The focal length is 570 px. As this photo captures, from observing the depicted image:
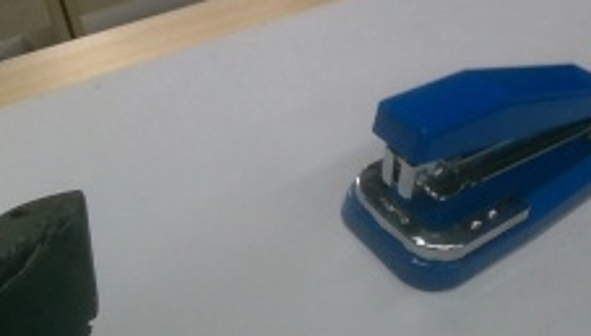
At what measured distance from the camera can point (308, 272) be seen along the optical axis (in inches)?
8.10

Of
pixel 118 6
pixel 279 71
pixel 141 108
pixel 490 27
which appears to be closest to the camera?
pixel 141 108

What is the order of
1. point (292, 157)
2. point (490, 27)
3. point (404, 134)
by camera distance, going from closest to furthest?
1. point (404, 134)
2. point (292, 157)
3. point (490, 27)

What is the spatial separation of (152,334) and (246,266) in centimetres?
4.1

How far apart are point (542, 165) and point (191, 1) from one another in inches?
56.84

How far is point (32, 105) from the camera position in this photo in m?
0.297

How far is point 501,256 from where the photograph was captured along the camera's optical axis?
0.206m

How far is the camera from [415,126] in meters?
0.176

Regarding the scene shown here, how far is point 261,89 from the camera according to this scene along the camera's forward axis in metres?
0.301

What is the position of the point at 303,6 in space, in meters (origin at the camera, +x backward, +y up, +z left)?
(-0.432, 0.123, -0.006)

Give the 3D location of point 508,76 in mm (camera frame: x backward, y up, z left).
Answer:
(-207, 33, -78)

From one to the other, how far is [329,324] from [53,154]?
15.7 centimetres

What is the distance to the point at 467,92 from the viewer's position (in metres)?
0.191

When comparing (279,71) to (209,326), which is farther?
(279,71)

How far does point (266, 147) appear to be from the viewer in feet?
0.864

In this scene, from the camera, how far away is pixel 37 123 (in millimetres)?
285

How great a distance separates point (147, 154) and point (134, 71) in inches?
3.08

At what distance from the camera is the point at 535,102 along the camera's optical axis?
0.198m

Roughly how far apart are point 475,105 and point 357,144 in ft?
0.272

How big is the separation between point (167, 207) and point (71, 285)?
152 mm

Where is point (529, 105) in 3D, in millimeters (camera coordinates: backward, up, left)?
(-196, 22, -81)

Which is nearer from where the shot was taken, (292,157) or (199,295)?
(199,295)

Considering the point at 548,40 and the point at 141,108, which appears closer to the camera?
the point at 141,108
